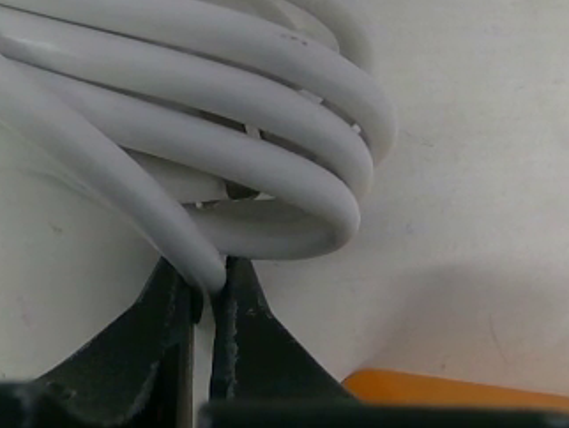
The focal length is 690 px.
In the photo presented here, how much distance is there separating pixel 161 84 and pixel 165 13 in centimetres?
1.1

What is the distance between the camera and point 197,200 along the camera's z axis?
5.01 inches

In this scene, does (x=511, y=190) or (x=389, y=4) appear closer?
(x=389, y=4)

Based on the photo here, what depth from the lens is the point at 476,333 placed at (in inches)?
7.93

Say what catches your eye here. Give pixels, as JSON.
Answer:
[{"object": "coiled white cord", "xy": [124, 92]}]

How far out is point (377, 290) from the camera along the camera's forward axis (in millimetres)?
179

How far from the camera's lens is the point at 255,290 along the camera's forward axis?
0.120m

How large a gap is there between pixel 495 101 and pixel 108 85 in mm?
100

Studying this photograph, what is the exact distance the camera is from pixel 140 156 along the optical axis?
11.9cm

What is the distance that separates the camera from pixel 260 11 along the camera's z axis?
0.442 feet

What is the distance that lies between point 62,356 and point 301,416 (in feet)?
0.422

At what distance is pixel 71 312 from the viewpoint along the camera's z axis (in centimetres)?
14.7

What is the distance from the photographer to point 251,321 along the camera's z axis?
0.103 m

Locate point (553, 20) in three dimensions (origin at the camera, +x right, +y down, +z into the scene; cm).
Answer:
(6.4, -4.6, 16.6)

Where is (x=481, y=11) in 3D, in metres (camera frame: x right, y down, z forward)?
(0.044, -0.046, 0.157)

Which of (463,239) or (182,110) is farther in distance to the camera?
(463,239)

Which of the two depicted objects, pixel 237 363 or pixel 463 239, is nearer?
pixel 237 363

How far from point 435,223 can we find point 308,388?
0.344 ft
